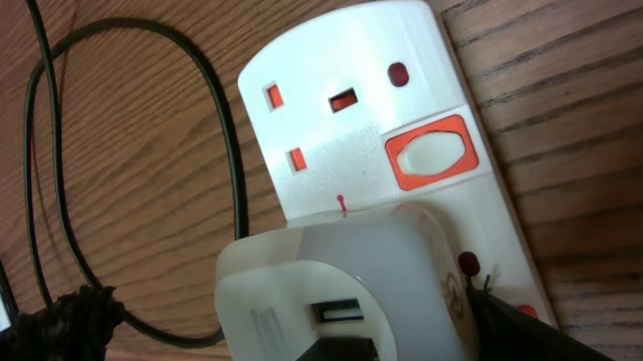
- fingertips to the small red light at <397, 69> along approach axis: 3.0 cm.
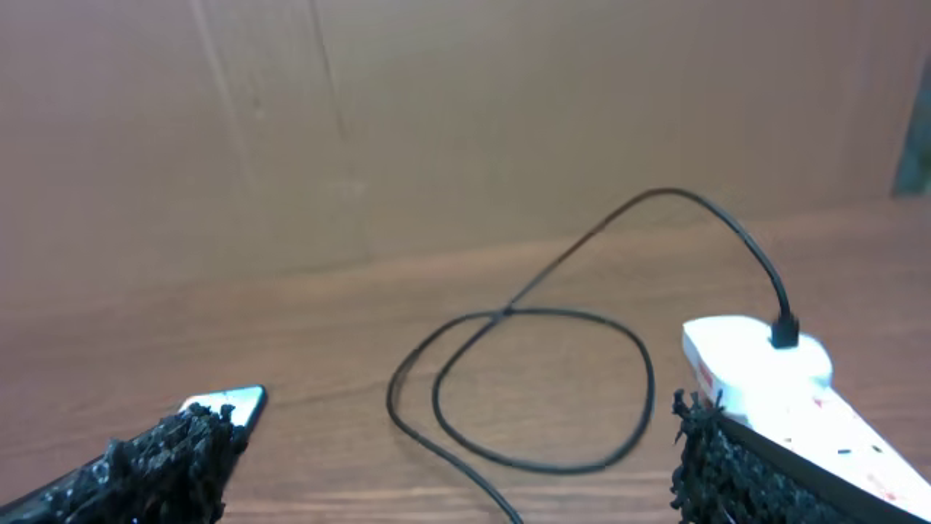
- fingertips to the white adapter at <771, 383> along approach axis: 15.0 cm.
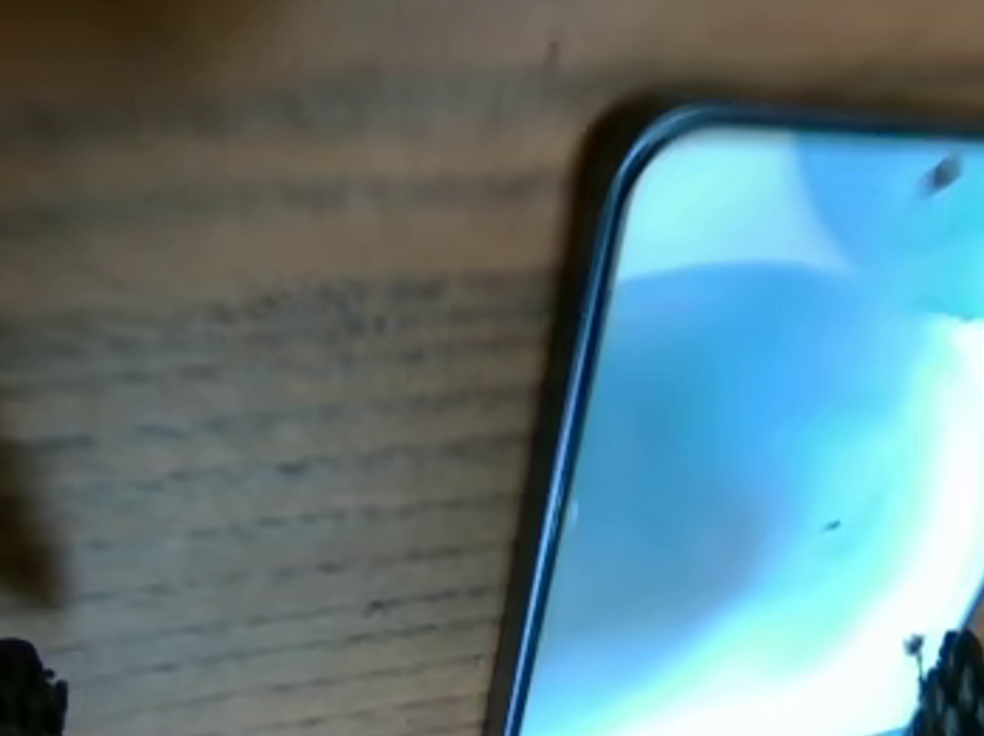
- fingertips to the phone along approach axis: 2.4 cm.
